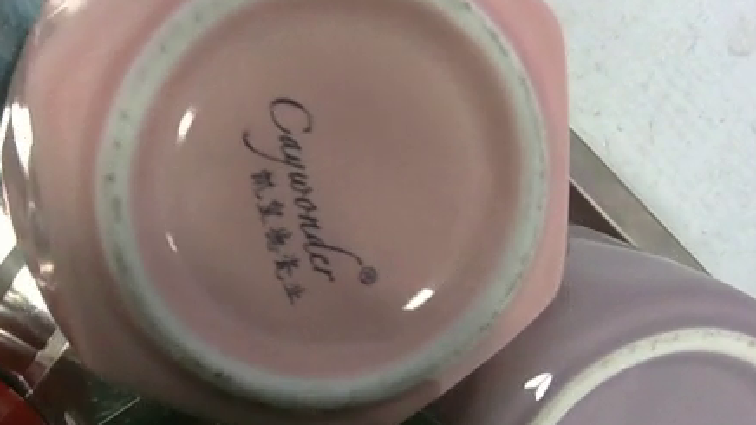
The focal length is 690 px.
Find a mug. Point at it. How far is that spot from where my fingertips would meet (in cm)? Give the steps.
Where the fingertips would meet: at (272, 361), depth ≈ 14.9 cm
Mug: at (283, 130), depth ≈ 7.1 cm
Forward = object depth - fingertip depth = 7.1 - 14.9 = -7.8 cm
Right of the fingertips ≈ 0.3 cm
Down from the fingertips ≈ -3.4 cm
Straight-line distance = √(forward² + right² + down²) = √((-7.8)² + 0.3² + (-3.4)²) = 8.5 cm
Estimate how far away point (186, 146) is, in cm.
6.9
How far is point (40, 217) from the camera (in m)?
0.072
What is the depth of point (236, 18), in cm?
6.6
